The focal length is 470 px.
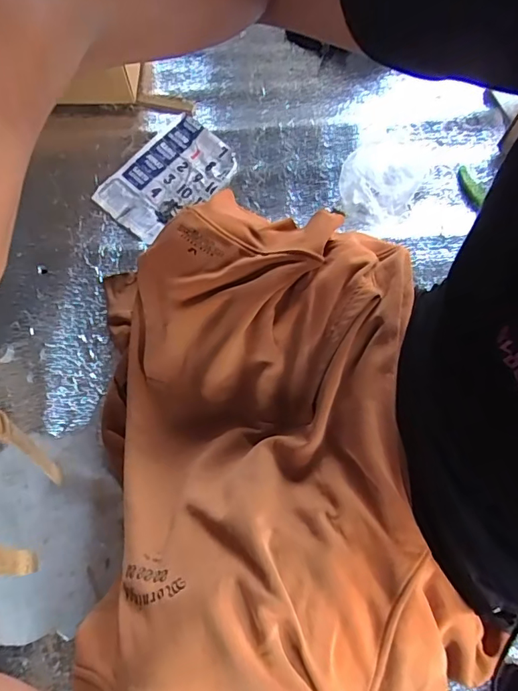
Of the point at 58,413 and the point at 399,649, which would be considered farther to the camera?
the point at 58,413

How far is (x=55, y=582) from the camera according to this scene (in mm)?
597

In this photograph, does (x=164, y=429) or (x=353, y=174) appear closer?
(x=164, y=429)

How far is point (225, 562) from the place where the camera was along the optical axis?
445 millimetres

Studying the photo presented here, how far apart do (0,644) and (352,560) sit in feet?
1.464

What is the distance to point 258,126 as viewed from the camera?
880mm

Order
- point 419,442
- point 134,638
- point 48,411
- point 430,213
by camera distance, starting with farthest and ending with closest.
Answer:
1. point 430,213
2. point 48,411
3. point 419,442
4. point 134,638

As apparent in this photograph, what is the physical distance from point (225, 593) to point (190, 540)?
69mm

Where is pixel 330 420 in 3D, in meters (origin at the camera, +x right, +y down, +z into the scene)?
(0.080, 0.084, 0.530)

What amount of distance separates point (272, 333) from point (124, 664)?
0.355 m

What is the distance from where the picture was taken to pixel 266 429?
1.853 feet

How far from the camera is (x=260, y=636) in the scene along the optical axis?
40.3 centimetres

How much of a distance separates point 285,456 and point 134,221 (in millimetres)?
507

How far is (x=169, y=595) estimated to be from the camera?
43.0 centimetres

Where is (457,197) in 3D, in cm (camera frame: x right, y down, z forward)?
(33.9, -25.3, 80.8)

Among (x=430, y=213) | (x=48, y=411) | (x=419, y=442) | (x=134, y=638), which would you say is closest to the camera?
(x=134, y=638)

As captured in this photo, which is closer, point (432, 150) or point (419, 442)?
point (419, 442)

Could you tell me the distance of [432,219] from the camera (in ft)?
2.587

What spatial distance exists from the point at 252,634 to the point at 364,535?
0.137m

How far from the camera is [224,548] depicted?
45.5 cm

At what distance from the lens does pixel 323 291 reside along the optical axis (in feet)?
1.803

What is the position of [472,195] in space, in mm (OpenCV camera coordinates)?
(361, -253, 801)

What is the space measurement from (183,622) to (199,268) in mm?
379
